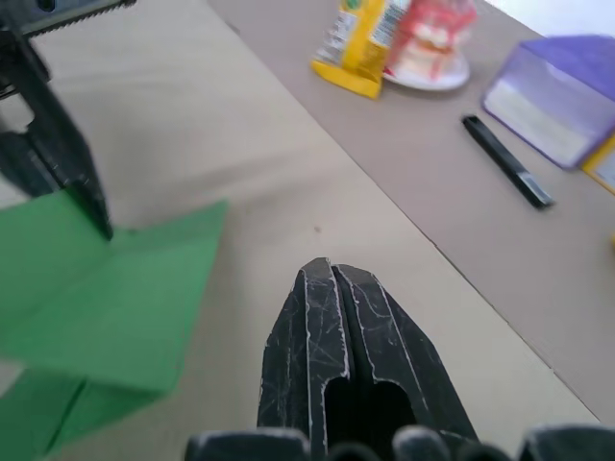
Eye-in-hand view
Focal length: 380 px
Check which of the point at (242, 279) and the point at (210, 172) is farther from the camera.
point at (210, 172)
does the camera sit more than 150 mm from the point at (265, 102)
yes
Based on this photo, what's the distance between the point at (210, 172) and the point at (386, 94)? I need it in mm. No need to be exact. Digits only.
173
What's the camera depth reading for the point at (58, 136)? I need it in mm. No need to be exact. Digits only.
142
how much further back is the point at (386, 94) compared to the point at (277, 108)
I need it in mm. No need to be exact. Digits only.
41
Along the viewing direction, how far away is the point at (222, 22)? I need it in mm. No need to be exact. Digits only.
340
